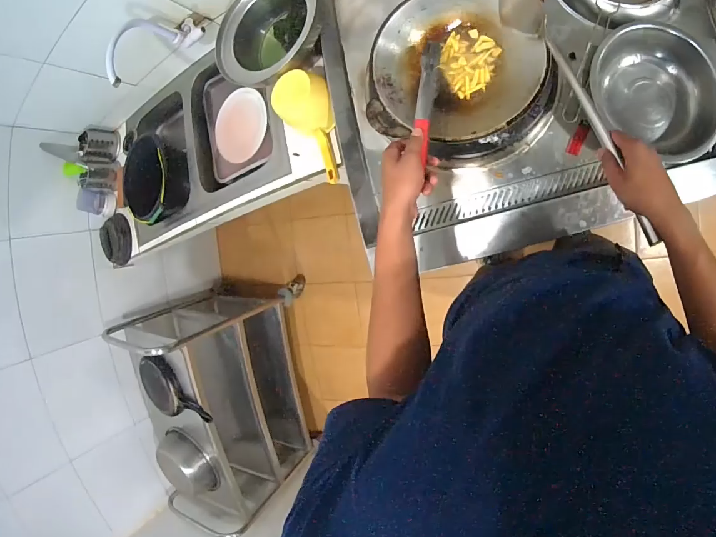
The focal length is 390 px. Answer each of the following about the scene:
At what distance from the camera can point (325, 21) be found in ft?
2.440

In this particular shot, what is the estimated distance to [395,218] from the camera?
49.9 cm

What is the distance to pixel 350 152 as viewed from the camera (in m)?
0.795

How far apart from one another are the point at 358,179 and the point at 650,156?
574 millimetres

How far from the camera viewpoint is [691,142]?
500mm

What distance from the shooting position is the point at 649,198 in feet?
1.088

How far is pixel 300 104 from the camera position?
768 millimetres

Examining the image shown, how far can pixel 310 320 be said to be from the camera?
71.34 inches

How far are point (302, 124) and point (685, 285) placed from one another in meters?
0.774

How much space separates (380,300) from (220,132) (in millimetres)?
848

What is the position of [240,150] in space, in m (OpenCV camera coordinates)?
(-0.355, -0.320, 1.038)

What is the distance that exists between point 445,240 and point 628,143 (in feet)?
1.381

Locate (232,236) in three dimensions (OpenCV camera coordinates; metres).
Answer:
(-0.651, -0.143, 1.890)

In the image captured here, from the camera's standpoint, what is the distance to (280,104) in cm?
77.0

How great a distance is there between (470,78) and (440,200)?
0.254 m

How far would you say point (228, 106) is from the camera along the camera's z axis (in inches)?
40.74

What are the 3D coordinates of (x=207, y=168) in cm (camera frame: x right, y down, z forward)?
(-48.1, -28.4, 109.8)
